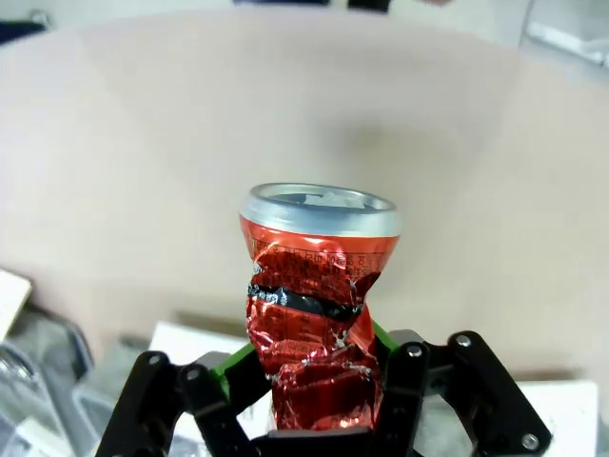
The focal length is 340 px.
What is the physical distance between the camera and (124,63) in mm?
255

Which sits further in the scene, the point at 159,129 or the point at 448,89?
the point at 159,129

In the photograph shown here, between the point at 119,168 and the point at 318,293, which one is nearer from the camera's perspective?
the point at 318,293

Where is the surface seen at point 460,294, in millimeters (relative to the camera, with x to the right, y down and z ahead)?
(136, 52, 280)

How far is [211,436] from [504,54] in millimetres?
289

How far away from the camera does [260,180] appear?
27.3cm

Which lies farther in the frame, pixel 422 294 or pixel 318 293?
pixel 422 294

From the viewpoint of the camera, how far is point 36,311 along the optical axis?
1.244ft

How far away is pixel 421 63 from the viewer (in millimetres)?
222

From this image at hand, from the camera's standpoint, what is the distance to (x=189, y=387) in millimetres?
97

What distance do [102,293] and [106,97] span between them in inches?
8.50

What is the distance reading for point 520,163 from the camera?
0.234 m

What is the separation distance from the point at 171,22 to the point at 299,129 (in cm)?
14.6

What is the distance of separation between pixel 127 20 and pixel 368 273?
0.303 meters

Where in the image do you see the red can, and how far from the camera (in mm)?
(319, 303), 107 mm

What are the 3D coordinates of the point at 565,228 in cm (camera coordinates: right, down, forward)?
(22.9, -0.6, 24.3)

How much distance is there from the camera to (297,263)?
0.349 feet

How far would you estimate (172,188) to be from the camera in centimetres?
28.8
